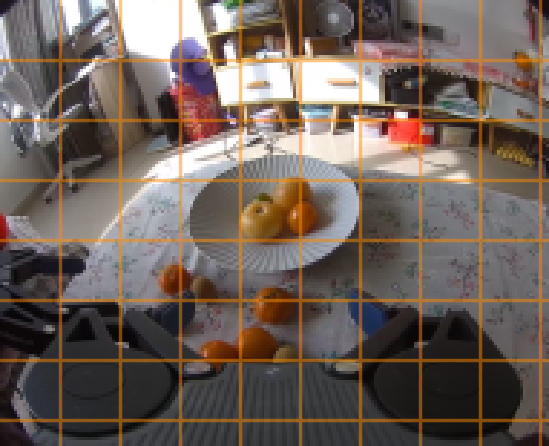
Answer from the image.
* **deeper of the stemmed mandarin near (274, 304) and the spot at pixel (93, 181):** spot at pixel (93, 181)
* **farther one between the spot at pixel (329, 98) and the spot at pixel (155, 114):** spot at pixel (155, 114)
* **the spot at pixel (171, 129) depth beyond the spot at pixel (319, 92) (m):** 0.3
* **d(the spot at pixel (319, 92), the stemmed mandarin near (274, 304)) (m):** 1.0
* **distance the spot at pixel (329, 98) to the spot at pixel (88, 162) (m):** 1.6
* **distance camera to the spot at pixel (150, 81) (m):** 1.4
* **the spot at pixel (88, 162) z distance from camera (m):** 1.4
